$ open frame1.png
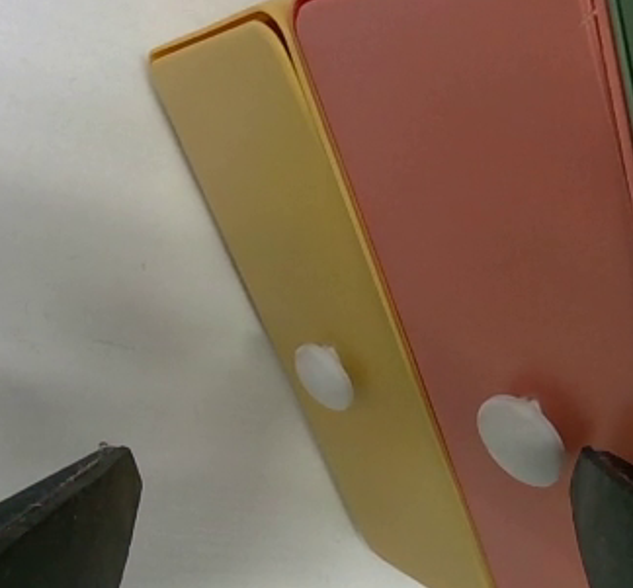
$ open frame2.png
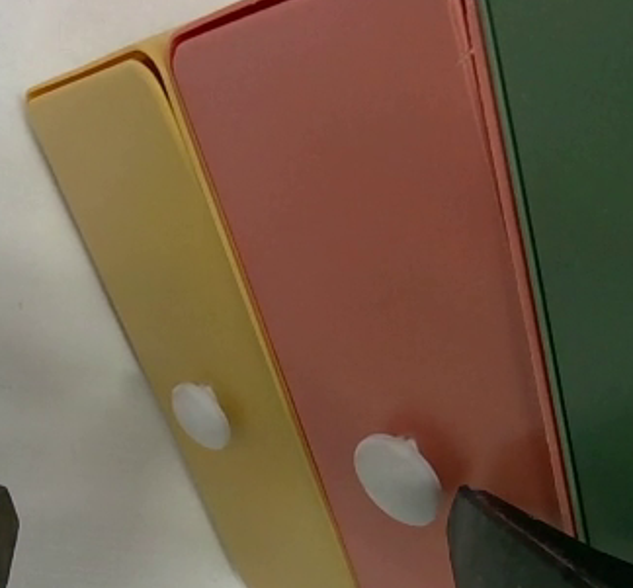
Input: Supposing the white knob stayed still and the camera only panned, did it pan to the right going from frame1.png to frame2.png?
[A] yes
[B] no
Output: A
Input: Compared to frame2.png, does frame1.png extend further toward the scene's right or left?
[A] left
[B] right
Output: A
